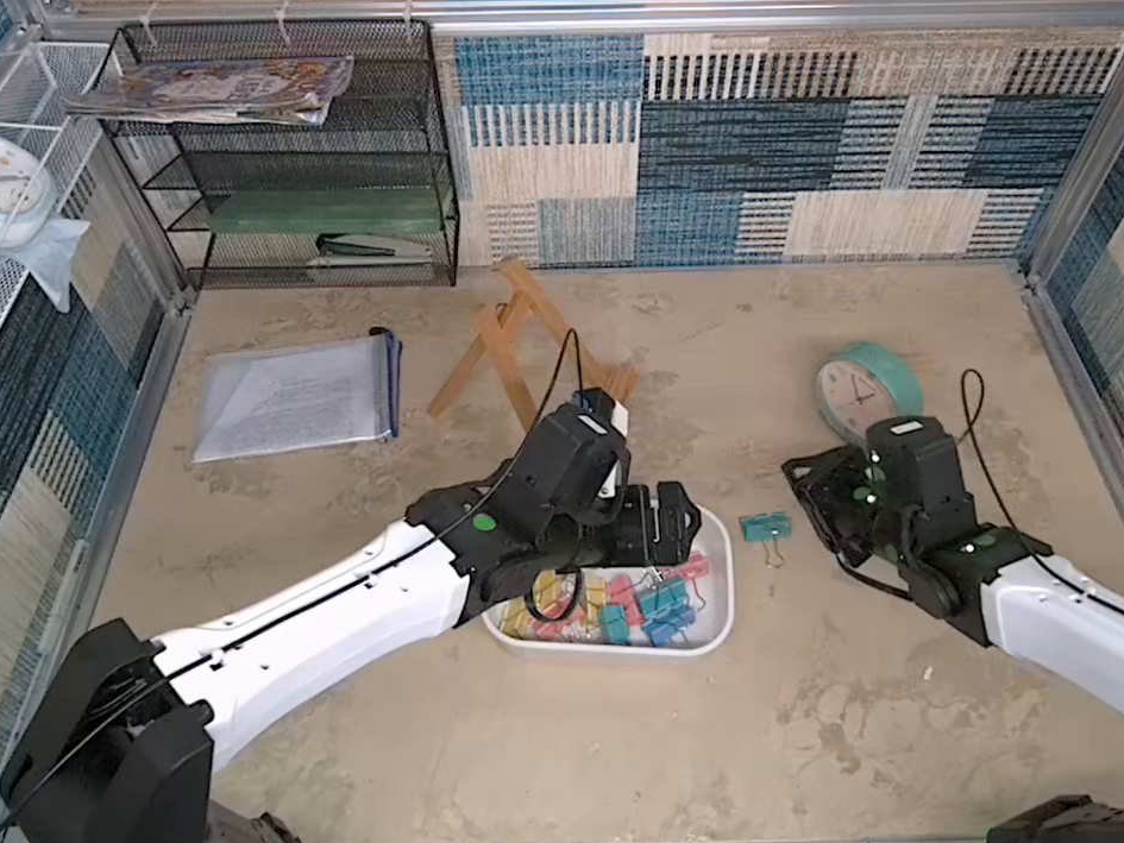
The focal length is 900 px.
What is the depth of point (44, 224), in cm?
78.5
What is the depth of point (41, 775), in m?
0.447
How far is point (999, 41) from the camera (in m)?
1.010
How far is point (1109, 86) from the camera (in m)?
1.054
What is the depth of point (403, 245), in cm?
110.4
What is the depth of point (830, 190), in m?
1.177
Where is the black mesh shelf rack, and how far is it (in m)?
(363, 195), 1.122 m
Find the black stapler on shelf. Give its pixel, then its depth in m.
(337, 245), 1.128 m
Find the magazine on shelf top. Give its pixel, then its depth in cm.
(189, 89), 88.4 cm
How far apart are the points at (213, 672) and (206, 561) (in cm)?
55.7
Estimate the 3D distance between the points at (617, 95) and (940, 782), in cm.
79.0
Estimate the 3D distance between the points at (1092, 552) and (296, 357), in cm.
95.0
